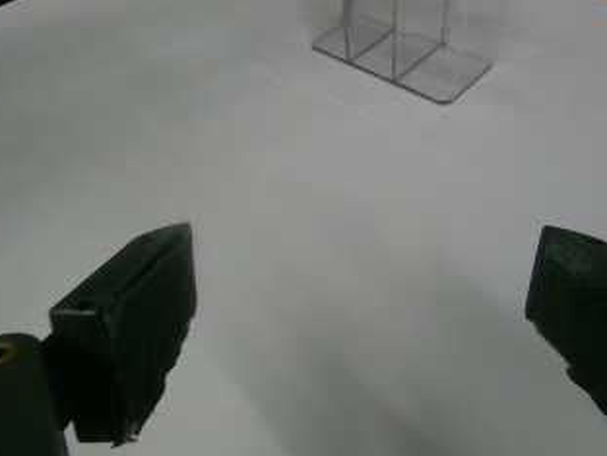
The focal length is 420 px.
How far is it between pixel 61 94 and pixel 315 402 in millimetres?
314

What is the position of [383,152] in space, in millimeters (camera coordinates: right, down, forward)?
(48, -45, 252)

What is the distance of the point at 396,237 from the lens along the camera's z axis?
0.707 ft

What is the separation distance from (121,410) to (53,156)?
282 mm

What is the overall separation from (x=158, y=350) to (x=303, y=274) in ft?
0.451

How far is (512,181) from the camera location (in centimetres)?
22.5

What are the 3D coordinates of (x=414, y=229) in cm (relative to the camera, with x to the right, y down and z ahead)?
(5.7, 0.1, 21.6)

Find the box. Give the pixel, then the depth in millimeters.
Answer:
(404,45), 258 millimeters

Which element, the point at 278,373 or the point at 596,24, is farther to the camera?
the point at 596,24

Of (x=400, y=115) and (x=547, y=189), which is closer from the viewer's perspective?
(x=547, y=189)

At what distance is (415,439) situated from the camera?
161 mm

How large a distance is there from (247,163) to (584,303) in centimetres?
21.4

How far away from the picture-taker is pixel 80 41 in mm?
388

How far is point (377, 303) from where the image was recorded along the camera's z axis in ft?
0.644

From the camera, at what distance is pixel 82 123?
31.4 cm

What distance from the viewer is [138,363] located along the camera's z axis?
71 mm

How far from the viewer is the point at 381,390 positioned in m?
0.173
